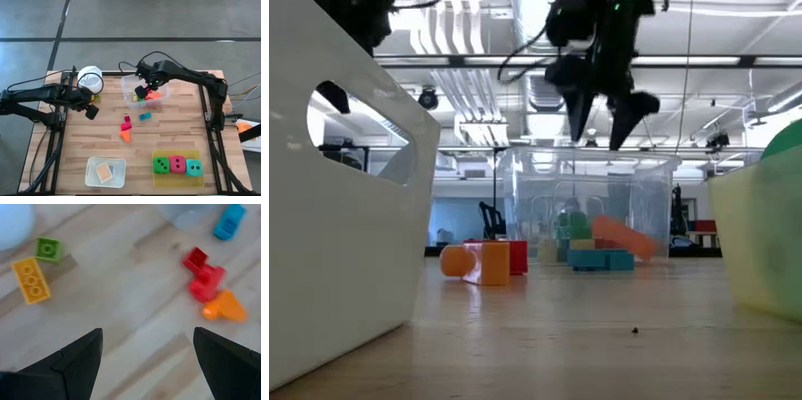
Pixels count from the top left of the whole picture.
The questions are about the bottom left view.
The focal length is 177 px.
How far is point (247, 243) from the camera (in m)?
0.356
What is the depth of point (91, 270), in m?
0.292
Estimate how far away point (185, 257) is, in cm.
32.5
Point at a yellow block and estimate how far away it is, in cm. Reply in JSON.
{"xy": [31, 280], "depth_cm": 25.6}
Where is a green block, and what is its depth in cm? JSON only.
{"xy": [47, 250], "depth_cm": 26.5}
